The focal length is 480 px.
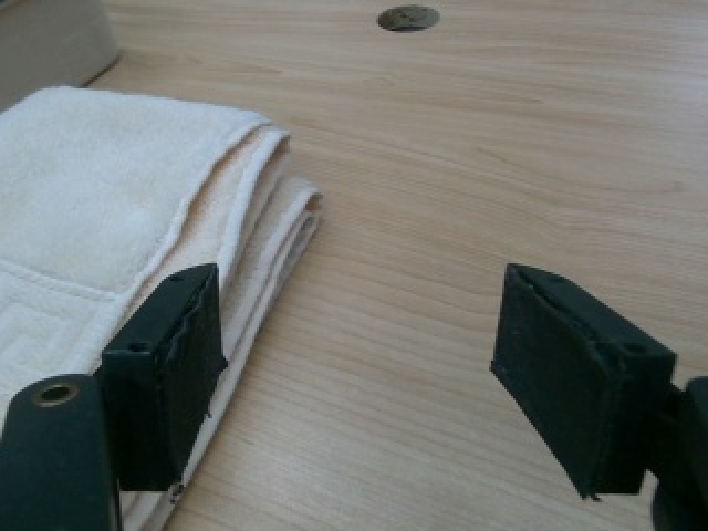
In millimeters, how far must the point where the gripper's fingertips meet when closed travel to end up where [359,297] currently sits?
96

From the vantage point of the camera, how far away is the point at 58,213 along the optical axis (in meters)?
0.18

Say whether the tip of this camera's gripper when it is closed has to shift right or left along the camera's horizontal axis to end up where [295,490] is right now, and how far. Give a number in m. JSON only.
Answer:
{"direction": "left", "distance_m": 0.020}

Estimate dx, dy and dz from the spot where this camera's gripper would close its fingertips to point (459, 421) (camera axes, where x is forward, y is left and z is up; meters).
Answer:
(0.058, -0.036, -0.048)

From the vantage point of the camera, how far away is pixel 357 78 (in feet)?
1.07

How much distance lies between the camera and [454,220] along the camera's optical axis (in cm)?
23.5

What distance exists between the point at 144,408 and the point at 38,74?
1.116ft

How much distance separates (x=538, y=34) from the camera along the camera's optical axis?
35.2 cm

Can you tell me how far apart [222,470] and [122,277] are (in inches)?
2.97

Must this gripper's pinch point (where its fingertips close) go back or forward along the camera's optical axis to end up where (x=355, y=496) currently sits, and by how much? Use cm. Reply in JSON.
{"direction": "forward", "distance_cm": 4.3}

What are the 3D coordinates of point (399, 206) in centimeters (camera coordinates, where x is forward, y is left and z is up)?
(24.4, -2.2, 2.9)

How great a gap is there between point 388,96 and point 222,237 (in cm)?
18.0

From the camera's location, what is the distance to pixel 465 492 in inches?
6.12

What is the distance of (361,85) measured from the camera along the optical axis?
0.32 m

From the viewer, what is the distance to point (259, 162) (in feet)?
0.64

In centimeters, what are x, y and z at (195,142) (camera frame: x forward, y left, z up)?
(20.3, 6.9, 5.3)

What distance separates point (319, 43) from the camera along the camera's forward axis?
1.208 ft

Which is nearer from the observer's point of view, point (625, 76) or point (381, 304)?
point (381, 304)

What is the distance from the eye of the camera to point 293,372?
0.19 meters

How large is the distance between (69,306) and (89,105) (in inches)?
4.37

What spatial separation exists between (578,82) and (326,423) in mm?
262

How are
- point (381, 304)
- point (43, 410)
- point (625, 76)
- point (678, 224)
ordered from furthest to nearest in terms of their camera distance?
point (625, 76)
point (678, 224)
point (381, 304)
point (43, 410)

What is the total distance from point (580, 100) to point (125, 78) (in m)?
0.32

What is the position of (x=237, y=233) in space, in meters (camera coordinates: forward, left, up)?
(0.179, 0.044, 0.012)

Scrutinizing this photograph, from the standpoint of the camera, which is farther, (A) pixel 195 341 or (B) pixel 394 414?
(B) pixel 394 414

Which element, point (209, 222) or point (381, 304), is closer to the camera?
point (209, 222)

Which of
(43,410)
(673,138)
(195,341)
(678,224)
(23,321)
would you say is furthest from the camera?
(673,138)
